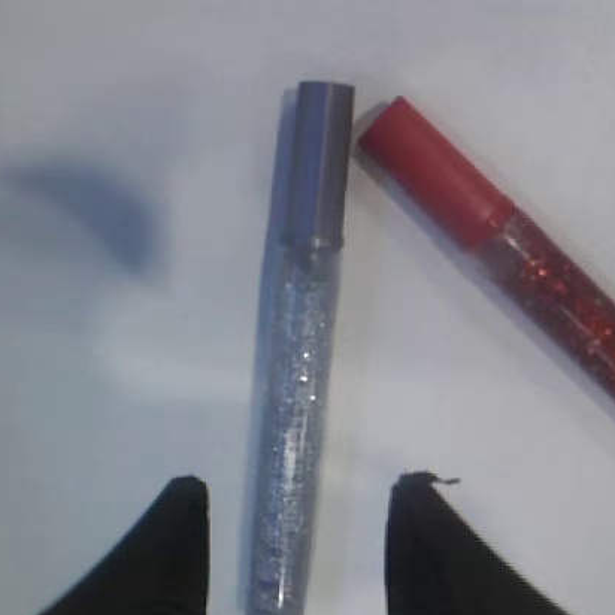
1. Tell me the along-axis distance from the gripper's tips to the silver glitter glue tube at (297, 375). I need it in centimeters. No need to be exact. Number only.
5
